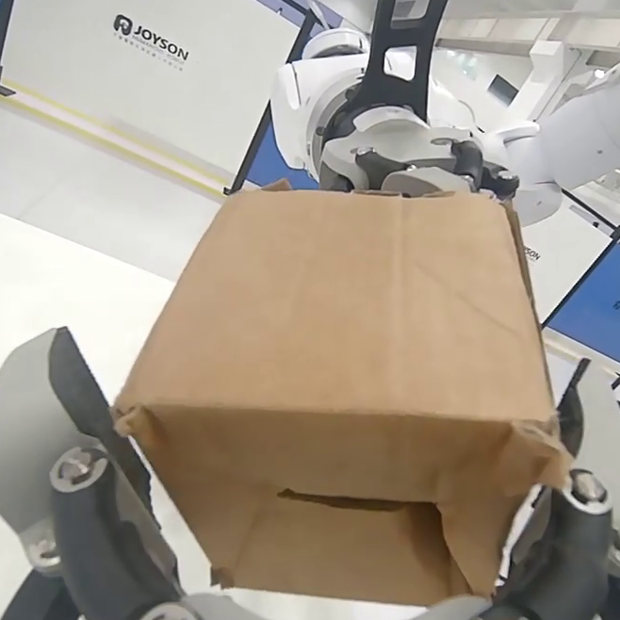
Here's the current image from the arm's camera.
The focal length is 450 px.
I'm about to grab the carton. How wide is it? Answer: About 7.3 centimetres.
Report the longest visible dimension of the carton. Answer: That's around 10.4 centimetres.
